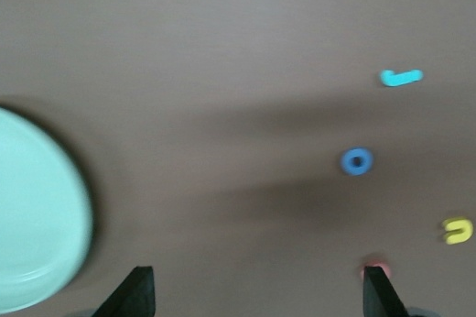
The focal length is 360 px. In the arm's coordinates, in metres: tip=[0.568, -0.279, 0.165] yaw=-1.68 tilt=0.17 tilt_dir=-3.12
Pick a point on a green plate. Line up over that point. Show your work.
Green plate: pixel (23, 209)
Where the gripper would land: (266, 159)
Gap right in the picture: about -0.224 m
Gap up in the picture: about -0.039 m
Picture right, in the arm's axes = (cos(yaw), sin(yaw)) = (cos(-1.68), sin(-1.68)) = (-0.109, -0.994)
Picture up, in the arm's axes = (-sin(yaw), cos(yaw)) = (0.994, -0.109)
Move = gap right * picture right + gap up * picture up = -0.224 * (-0.109, -0.994) + (-0.039) * (0.994, -0.109) = (-0.014, 0.227) m
Goal = tip + move = (0.568, -0.279) + (-0.014, 0.227) = (0.554, -0.052) m
Distance to move = sqrt((-0.014)^2 + 0.227^2) = 0.227 m
Already lined up (within 0.02 m)? 0.227 >= 0.02, so no
